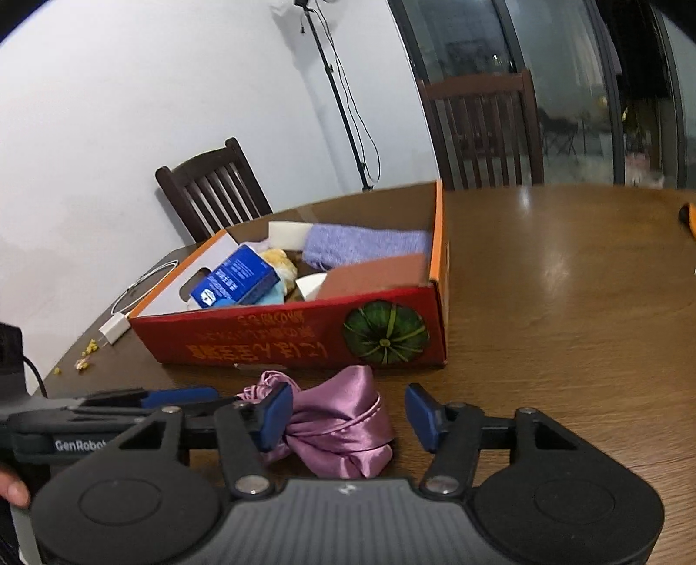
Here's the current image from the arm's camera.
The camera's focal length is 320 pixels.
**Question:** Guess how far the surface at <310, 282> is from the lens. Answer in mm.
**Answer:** approximately 329mm

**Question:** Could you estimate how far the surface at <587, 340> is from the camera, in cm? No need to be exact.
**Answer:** approximately 19cm

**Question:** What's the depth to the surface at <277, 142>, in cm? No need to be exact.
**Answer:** approximately 131cm

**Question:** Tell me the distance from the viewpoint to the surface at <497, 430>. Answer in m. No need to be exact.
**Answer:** approximately 0.09m

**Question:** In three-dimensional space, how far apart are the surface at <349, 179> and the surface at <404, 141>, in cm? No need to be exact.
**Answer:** approximately 41cm

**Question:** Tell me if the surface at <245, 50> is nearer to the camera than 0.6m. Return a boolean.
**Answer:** false

